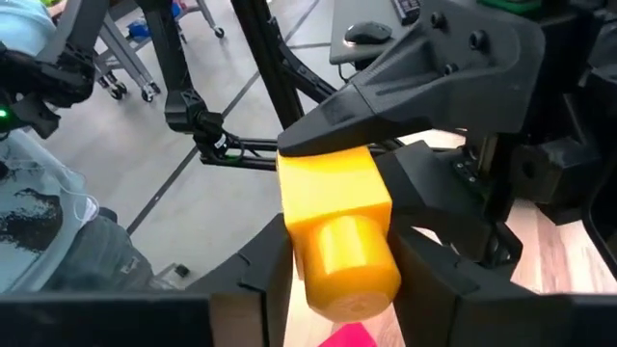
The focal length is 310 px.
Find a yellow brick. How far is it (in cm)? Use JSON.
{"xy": [336, 226], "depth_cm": 8.6}
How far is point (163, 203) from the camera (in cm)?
202.8
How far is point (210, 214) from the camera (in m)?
1.836
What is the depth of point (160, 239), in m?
1.806
